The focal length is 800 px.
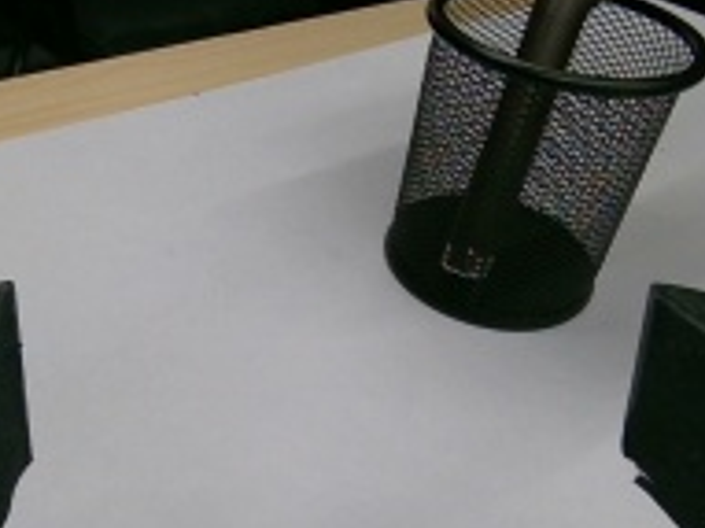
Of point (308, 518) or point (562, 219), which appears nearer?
point (308, 518)

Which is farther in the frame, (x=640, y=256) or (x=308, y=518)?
(x=640, y=256)

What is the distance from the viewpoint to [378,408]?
0.259 m

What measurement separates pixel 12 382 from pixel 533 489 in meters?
0.185

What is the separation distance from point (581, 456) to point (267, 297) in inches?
4.75

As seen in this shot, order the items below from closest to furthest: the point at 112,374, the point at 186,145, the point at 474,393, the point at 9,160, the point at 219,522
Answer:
the point at 219,522 < the point at 112,374 < the point at 474,393 < the point at 9,160 < the point at 186,145

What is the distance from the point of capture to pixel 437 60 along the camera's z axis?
27.0 centimetres

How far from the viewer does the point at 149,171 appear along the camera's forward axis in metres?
0.352

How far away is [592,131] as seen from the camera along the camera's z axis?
0.835ft

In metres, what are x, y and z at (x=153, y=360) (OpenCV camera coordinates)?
(-0.066, 0.032, 0.260)

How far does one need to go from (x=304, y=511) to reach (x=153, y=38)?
0.910m

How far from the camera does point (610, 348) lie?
301mm

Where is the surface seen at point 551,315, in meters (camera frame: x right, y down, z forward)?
(0.073, 0.020, 0.304)

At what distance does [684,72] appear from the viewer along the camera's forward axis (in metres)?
0.255

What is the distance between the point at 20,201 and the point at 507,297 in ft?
0.644

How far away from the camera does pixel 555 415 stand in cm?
26.9

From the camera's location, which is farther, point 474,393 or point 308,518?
point 474,393

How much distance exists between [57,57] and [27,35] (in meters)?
0.071

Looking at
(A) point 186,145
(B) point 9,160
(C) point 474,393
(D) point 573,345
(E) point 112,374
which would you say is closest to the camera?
(E) point 112,374

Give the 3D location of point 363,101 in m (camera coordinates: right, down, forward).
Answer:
(0.005, -0.085, 0.432)

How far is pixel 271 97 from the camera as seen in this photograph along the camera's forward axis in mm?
421

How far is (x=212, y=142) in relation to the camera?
0.378m

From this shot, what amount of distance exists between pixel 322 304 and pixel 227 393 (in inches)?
2.28
